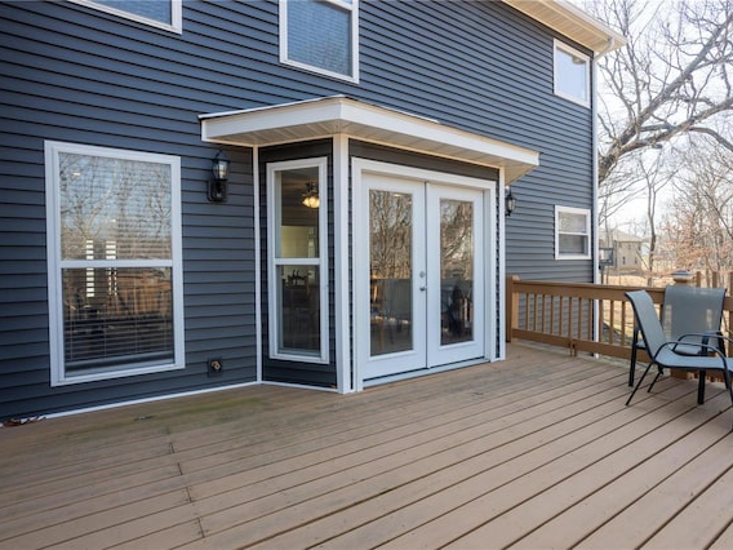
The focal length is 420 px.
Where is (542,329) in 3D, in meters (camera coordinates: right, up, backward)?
(2.36, -0.73, -5.60)

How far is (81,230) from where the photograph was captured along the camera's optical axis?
3238 millimetres

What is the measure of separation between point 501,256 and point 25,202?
440 centimetres

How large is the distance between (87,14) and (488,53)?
5.02m

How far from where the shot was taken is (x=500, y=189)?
187 inches

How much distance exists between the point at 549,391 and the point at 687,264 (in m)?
13.8

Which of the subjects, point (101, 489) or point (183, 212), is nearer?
point (101, 489)

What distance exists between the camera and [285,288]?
3938 mm

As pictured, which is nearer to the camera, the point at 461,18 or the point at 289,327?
the point at 289,327

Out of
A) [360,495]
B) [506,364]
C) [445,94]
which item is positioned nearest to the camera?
[360,495]

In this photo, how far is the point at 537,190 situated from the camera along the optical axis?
274 inches

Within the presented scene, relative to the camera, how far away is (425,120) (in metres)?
3.63

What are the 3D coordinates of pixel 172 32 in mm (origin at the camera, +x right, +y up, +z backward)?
(-1659, 2067, -3572)

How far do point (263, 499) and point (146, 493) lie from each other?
60 centimetres

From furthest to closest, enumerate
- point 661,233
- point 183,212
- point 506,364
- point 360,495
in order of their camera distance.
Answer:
point 661,233 > point 506,364 > point 183,212 > point 360,495

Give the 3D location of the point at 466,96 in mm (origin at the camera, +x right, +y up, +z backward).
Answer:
(1405, 2510, -5871)

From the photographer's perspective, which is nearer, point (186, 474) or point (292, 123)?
point (186, 474)

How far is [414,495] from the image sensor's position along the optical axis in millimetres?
2021

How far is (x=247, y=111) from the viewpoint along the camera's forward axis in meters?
3.48

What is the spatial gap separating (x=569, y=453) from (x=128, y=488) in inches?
95.4

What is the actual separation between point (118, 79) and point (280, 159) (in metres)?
1.39

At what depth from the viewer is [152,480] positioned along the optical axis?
7.20ft

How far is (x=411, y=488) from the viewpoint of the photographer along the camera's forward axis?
2084 mm
